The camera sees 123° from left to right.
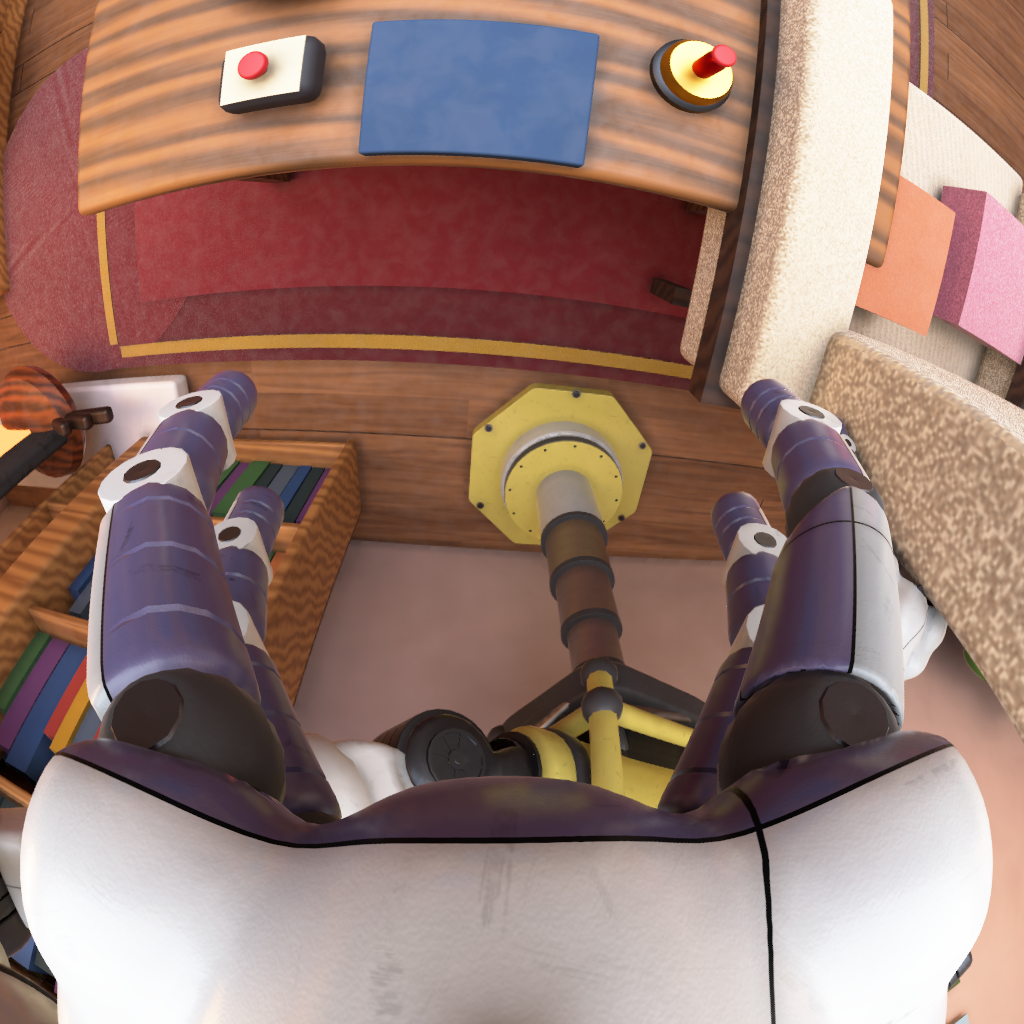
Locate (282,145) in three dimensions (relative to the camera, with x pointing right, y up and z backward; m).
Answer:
(-0.283, 0.452, -0.416)

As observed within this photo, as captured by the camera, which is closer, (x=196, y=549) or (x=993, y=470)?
(x=196, y=549)

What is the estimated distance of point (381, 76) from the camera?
36.2 cm

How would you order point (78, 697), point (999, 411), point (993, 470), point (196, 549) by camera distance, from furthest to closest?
point (78, 697)
point (999, 411)
point (993, 470)
point (196, 549)

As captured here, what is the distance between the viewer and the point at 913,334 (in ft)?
2.31

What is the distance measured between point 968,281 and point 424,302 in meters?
1.27

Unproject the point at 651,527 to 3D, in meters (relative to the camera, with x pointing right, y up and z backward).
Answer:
(0.504, -0.056, -1.669)

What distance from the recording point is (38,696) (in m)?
0.59

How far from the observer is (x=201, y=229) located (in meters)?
0.98

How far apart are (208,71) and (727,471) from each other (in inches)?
67.68

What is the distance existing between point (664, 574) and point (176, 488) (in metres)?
1.72

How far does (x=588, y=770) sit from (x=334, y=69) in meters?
0.89

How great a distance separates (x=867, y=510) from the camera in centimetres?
9.0

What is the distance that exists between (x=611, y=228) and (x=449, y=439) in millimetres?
784

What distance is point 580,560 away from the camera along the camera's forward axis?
1.03 metres

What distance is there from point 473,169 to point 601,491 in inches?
38.02

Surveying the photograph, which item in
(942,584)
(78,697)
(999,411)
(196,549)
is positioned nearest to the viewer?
(196,549)

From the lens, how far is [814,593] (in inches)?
2.84

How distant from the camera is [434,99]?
38.5 cm

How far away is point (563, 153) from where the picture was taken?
0.43 meters

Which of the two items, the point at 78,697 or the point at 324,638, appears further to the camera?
the point at 324,638

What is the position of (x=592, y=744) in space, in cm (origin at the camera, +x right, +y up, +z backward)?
(9.5, -27.5, -51.1)

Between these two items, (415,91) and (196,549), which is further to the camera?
(415,91)
